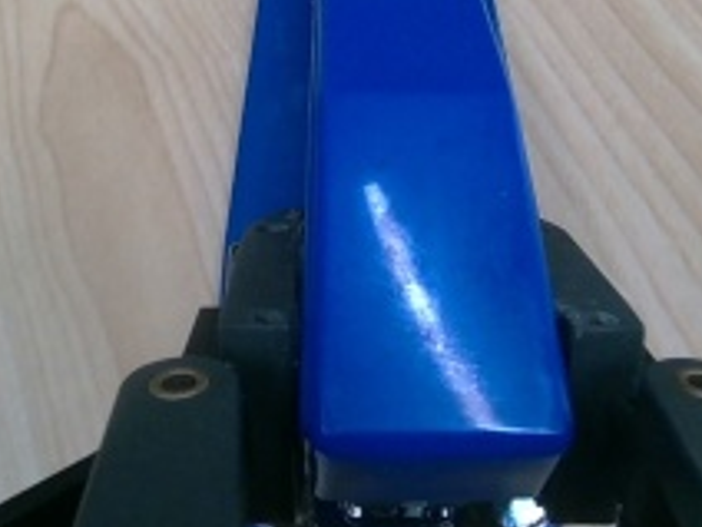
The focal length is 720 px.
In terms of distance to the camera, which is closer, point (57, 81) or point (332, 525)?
point (332, 525)

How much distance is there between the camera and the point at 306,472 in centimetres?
7.8

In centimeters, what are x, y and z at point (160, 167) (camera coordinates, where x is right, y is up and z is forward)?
(-3.8, 1.9, 14.3)

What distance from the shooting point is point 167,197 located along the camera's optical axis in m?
0.140

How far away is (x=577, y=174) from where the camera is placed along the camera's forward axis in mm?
149

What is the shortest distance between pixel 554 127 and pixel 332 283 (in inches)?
3.68

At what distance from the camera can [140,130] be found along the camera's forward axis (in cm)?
14.6

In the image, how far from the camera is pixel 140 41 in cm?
15.5

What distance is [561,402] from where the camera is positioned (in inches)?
2.80

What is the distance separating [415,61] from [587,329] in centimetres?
4.3

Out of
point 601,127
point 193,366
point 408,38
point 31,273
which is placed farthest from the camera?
point 601,127

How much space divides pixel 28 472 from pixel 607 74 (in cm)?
14.0

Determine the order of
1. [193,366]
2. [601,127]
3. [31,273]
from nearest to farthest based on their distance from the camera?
[193,366] < [31,273] < [601,127]

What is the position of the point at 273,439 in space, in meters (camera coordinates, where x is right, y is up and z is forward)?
(-0.008, -0.019, 0.077)

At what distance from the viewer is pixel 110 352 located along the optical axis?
128 millimetres

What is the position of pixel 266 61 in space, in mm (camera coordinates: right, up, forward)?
(-17, 40, 140)

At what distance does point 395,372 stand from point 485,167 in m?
0.029

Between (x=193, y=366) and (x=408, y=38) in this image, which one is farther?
(x=408, y=38)

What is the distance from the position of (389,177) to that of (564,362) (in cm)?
2.9

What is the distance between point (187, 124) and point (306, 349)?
0.087m

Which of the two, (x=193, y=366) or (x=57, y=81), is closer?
(x=193, y=366)

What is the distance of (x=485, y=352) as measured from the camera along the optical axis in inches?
2.89

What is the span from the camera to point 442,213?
8.2cm
